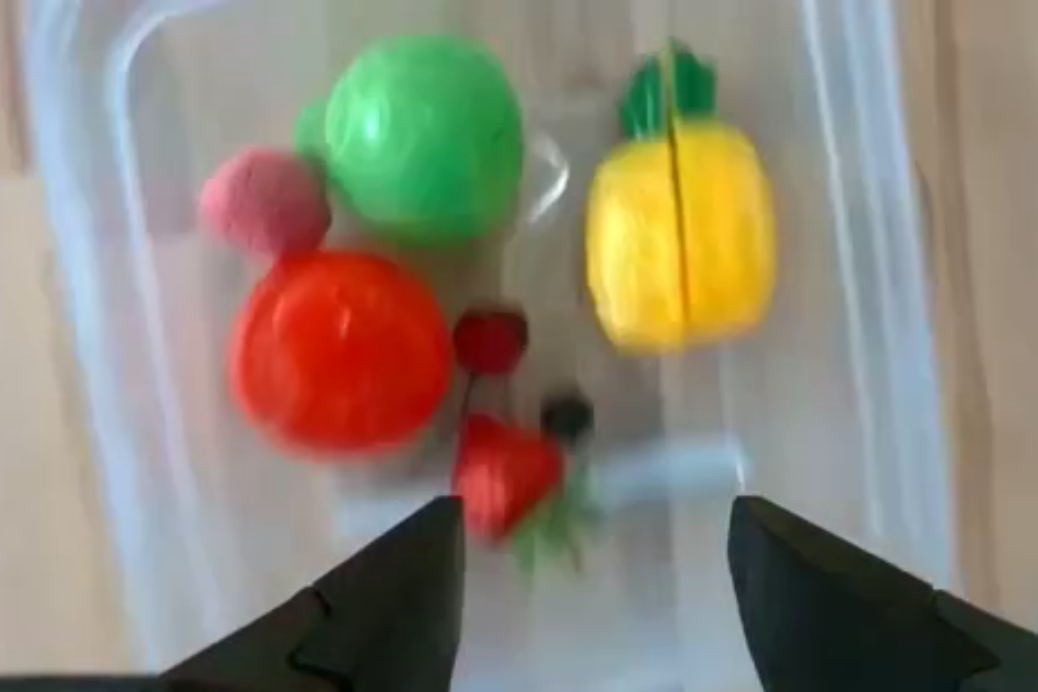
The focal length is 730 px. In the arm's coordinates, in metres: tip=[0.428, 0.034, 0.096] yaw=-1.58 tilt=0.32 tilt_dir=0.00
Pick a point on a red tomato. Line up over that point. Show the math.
Red tomato: pixel (342, 344)
Spot straight below the gripper: (582, 459)
Offset right in the image ~ -0.059 m
Offset up in the image ~ 0.032 m
Image right, in the arm's axes = (cos(yaw), sin(yaw)) = (cos(-1.58), sin(-1.58)) = (-0.009, -1.000)
Image up, in the arm's axes = (-sin(yaw), cos(yaw)) = (1.000, -0.009)
Move = offset right * image right + offset up * image up = -0.059 * (-0.009, -1.000) + 0.032 * (1.000, -0.009) = (0.033, 0.059) m
Target = tip + move = (0.428, 0.034) + (0.033, 0.059) = (0.461, 0.093) m
Length of the move = sqrt(0.033**2 + 0.059**2) = 0.068 m
Lined up to begin with (within 0.02 m)? 0.068 >= 0.02, so no
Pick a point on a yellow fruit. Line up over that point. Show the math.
Yellow fruit: pixel (679, 224)
Spot straight below the gripper: (582, 459)
Offset right in the image ~ 0.020 m
Offset up in the image ~ 0.060 m
Image right, in the arm's axes = (cos(yaw), sin(yaw)) = (cos(-1.58), sin(-1.58)) = (-0.009, -1.000)
Image up, in the arm's axes = (-sin(yaw), cos(yaw)) = (1.000, -0.009)
Move = offset right * image right + offset up * image up = 0.020 * (-0.009, -1.000) + 0.060 * (1.000, -0.009) = (0.060, -0.021) m
Target = tip + move = (0.428, 0.034) + (0.060, -0.021) = (0.488, 0.013) m
Length of the move = sqrt(0.060**2 + (-0.021)**2) = 0.064 m
Lined up to begin with (within 0.02 m)? 0.064 >= 0.02, so no
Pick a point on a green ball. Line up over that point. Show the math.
Green ball: pixel (418, 135)
Spot straight below the gripper: (582, 459)
Offset right in the image ~ -0.040 m
Offset up in the image ~ 0.081 m
Image right, in the arm's axes = (cos(yaw), sin(yaw)) = (cos(-1.58), sin(-1.58)) = (-0.009, -1.000)
Image up, in the arm's axes = (-sin(yaw), cos(yaw)) = (1.000, -0.009)
Move = offset right * image right + offset up * image up = -0.040 * (-0.009, -1.000) + 0.081 * (1.000, -0.009) = (0.081, 0.039) m
Target = tip + move = (0.428, 0.034) + (0.081, 0.039) = (0.509, 0.073) m
Length of the move = sqrt(0.081**2 + 0.039**2) = 0.090 m
Lined up to begin with (within 0.02 m)? 0.090 >= 0.02, so no
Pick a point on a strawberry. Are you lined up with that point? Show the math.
Strawberry: pixel (501, 474)
Spot straight below the gripper: (582, 459)
Offset right in the image ~ -0.024 m
Offset up in the image ~ -0.002 m
Image right, in the arm's axes = (cos(yaw), sin(yaw)) = (cos(-1.58), sin(-1.58)) = (-0.009, -1.000)
Image up, in the arm's axes = (-sin(yaw), cos(yaw)) = (1.000, -0.009)
Move = offset right * image right + offset up * image up = -0.024 * (-0.009, -1.000) + (-0.002) * (1.000, -0.009) = (-0.002, 0.024) m
Target = tip + move = (0.428, 0.034) + (-0.002, 0.024) = (0.426, 0.058) m
Length of the move = sqrt((-0.002)**2 + 0.024**2) = 0.024 m
Lined up (within 0.02 m)? 0.024 >= 0.02, so no
